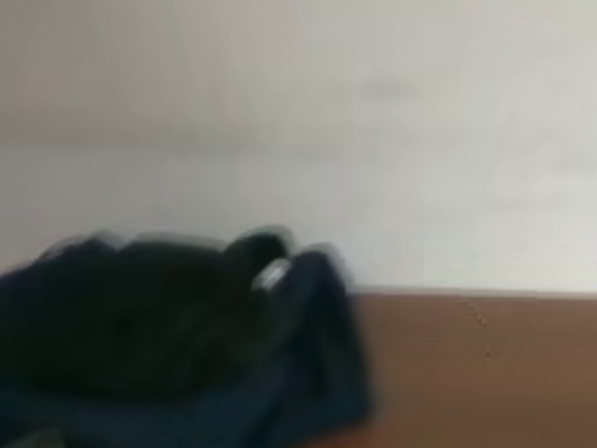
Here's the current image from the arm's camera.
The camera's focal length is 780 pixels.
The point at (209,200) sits 66.0 centimeters from the camera.
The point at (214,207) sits 66.1 centimeters from the camera.
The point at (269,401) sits 44.6 centimeters from the camera.
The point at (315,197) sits 64.2 centimeters from the camera.
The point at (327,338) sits 53.6 centimeters from the camera.
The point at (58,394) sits 44.8 centimeters from the camera.
